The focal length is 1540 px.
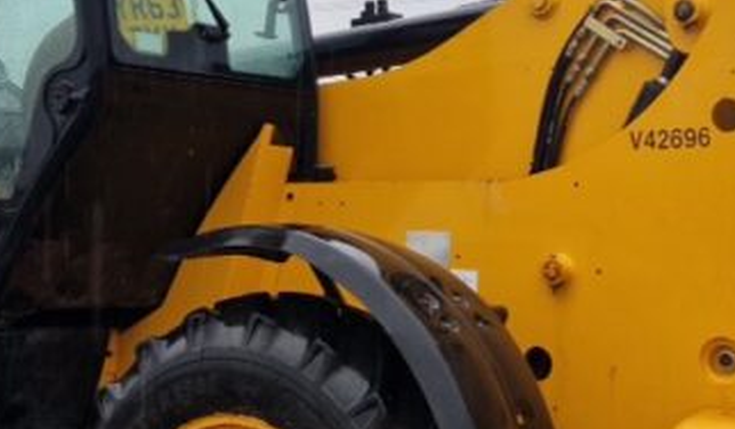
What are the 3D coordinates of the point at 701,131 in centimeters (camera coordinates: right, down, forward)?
(81, -20, 378)

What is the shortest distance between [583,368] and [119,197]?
4.55 feet

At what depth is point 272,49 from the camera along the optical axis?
4.77 metres

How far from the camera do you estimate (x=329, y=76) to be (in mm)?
5159

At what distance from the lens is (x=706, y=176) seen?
12.4 feet

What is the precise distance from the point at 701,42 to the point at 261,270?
136 centimetres

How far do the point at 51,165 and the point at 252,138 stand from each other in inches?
25.7

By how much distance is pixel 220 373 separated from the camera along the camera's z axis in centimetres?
382

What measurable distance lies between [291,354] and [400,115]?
108 cm

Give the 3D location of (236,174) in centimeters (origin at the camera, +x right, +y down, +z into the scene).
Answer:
(-39, -12, 457)

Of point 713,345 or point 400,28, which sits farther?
point 400,28

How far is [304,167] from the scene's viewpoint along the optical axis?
472 cm

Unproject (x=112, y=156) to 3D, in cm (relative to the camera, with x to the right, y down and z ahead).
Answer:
(-71, -16, 428)

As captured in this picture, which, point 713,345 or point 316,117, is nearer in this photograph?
point 713,345

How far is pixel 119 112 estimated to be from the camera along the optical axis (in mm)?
4223

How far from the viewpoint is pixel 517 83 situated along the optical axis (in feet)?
14.0

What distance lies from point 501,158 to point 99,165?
1121mm

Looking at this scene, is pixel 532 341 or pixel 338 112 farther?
pixel 338 112

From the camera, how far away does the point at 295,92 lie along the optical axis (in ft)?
15.7

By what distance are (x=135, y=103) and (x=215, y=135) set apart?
0.33 metres

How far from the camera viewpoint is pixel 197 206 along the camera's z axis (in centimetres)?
455
